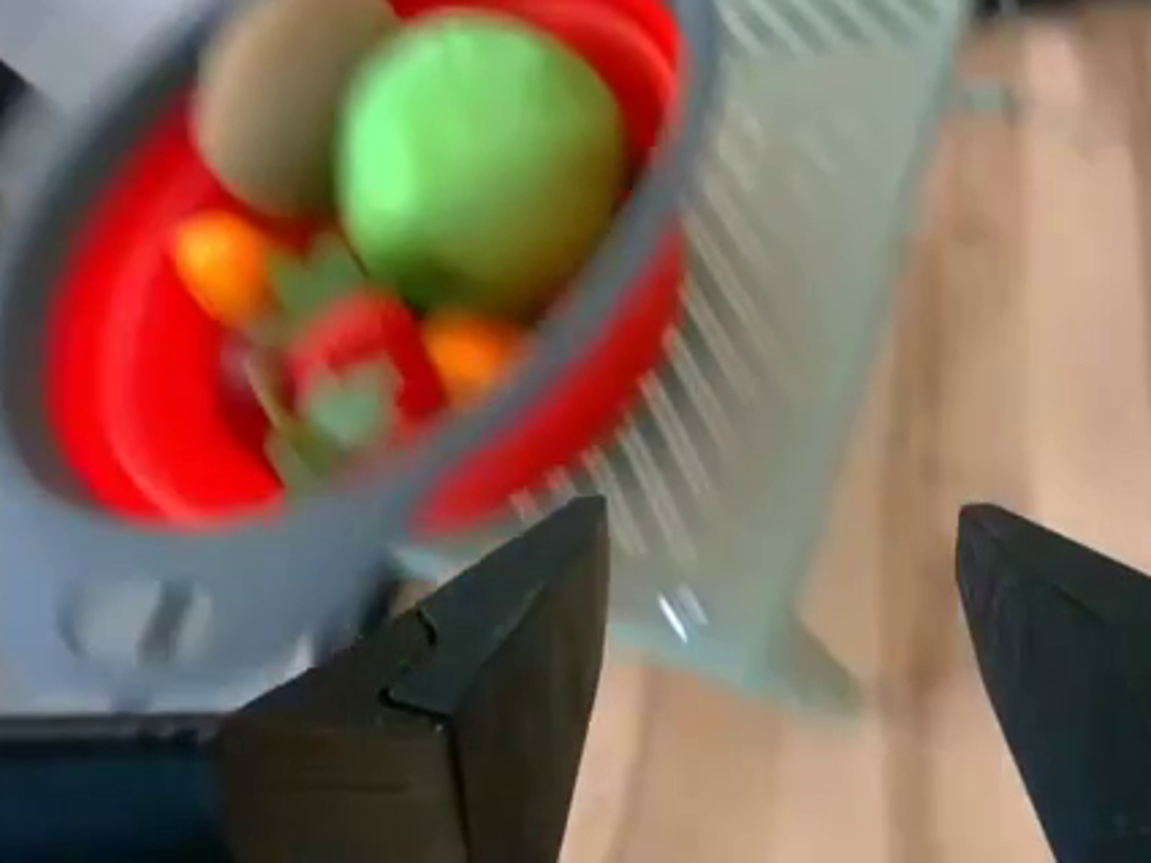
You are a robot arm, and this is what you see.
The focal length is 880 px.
> From the camera's view, which way should the green fruit seen at (484, 128) be slid if it is meant to get closer to the small orange fruit seen at (223, 251) sideways: right or left?
Left
> When shrinking the frame from the right edge only, which survives the crop longest, the brown kiwi seen at (283, 52) or the green fruit seen at (484, 128)?
The brown kiwi
> To centre the brown kiwi seen at (283, 52) in the photo, should the brown kiwi seen at (283, 52) be slid left or right, as seen from the camera?
Right
